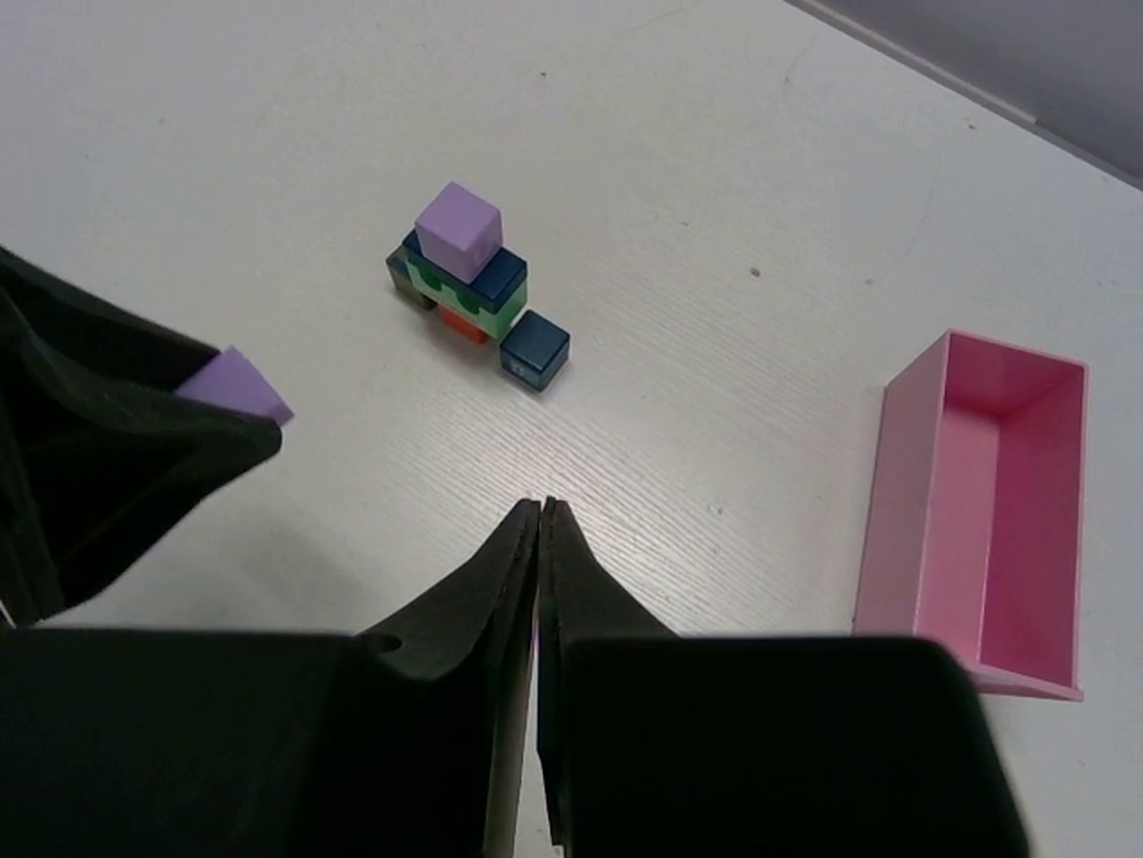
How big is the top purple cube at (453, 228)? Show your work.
True size ≈ 3.8 cm
Edge pixels: (426, 211), (494, 253)
Size in pixels = √((494 − 426)² + (253 − 211)²) = 80 px
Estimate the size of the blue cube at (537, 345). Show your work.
True size ≈ 3.7 cm
Edge pixels: (516, 378), (552, 324)
Size in pixels = √((552 − 516)² + (378 − 324)²) = 65 px
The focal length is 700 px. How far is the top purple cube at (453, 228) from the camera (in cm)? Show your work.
Distance from the camera = focal length × true size / size in pixels = 700 × 3.8 / 80 = 33.2 cm
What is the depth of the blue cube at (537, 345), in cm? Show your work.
Distance from the camera = focal length × true size / size in pixels = 700 × 3.7 / 65 = 39.8 cm
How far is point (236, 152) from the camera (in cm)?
46.1
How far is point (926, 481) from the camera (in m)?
0.335
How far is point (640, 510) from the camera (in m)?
0.394
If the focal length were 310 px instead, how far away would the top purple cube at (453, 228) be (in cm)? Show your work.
Distance from the camera = focal length × true size / size in pixels = 310 × 3.8 / 80 = 14.7 cm
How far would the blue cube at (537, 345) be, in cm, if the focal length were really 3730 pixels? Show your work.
Distance from the camera = focal length × true size / size in pixels = 3730 × 3.7 / 65 = 212.3 cm
